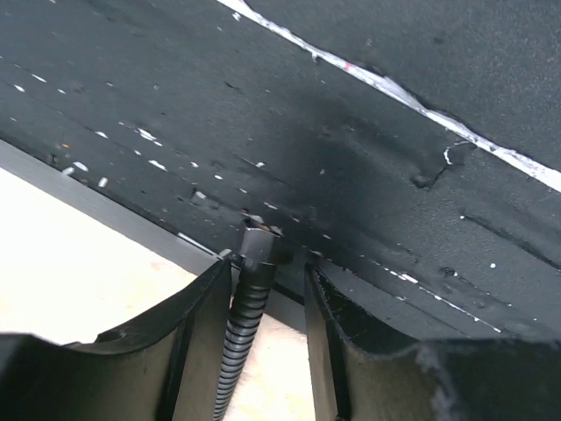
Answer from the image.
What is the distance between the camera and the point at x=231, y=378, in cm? 15.7 cm.
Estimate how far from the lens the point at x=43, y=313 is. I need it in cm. 18.2 cm.
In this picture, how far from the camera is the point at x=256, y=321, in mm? 143 mm.
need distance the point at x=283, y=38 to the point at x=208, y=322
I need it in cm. 8.4 cm.
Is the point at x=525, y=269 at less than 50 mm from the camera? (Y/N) N.
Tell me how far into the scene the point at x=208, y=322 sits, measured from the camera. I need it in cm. 10.0 cm.
